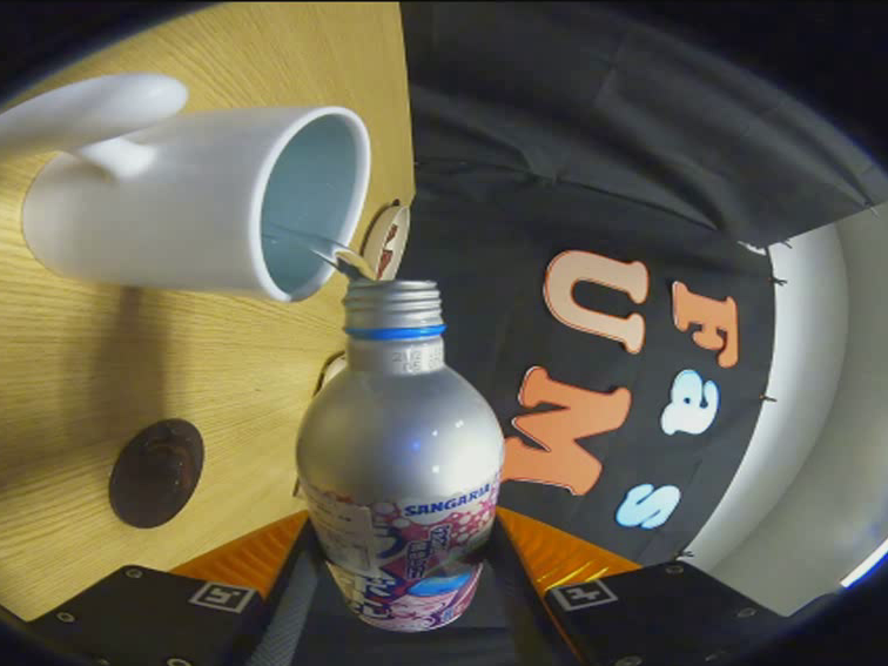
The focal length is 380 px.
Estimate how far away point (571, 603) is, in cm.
6.6
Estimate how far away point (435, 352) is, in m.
0.11
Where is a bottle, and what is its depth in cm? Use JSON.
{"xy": [399, 456], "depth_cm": 9.7}
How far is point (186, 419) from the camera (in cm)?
25.7
